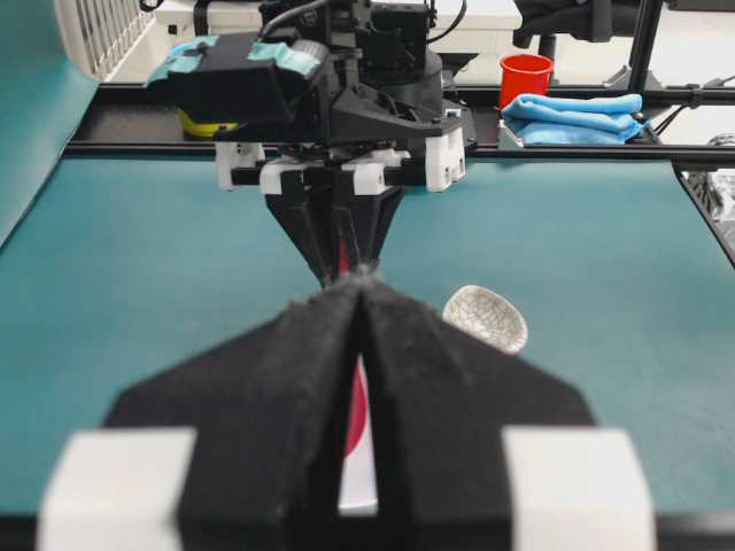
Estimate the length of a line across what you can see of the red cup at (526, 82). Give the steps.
Physical span ≈ 5.8 cm
Edges: (500, 82), (548, 82)
Span in pixels = 548 - 500 = 48 px
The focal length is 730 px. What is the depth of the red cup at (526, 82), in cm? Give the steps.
Distance = focal length × physical span / span in pixels = 730 × 5.8 / 48 = 88.2 cm
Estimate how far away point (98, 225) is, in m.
0.682
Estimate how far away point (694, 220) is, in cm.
69.7
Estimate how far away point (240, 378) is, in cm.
7.0
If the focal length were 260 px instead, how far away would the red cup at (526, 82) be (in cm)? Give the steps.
Distance = focal length × physical span / span in pixels = 260 × 5.8 / 48 = 31.4 cm
